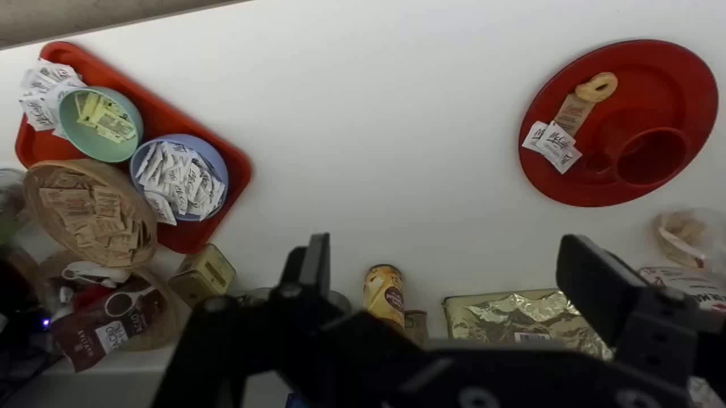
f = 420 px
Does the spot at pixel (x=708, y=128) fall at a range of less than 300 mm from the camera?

No

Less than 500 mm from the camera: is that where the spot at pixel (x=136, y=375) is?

No

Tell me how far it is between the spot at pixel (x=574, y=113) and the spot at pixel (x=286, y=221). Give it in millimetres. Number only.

515

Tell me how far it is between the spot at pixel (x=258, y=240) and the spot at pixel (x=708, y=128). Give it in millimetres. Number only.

760

